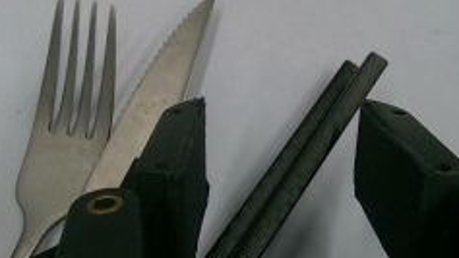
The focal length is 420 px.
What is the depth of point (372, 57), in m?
0.138
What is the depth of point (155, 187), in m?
0.072
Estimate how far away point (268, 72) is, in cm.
14.3
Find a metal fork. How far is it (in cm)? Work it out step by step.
Location: (66, 144)
Edges: (34, 131), (104, 147)
Apparent size = sqrt((104 - 34)^2 + (147 - 131)^2) = 72 px
Real size: about 2.2 cm
Depth = focal length * real size / apparent size = 420 * 2.2 / 72 = 12.8 cm
